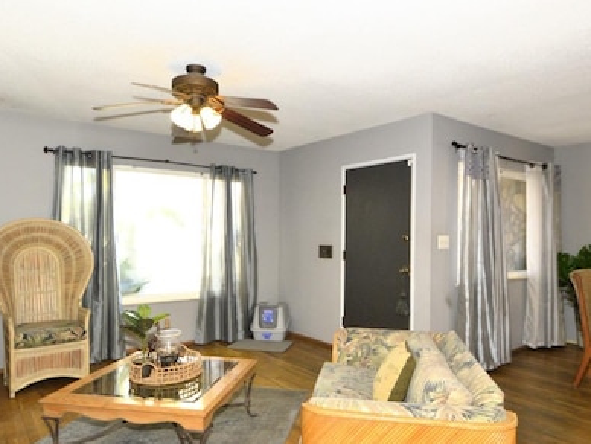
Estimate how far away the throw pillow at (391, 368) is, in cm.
205.7
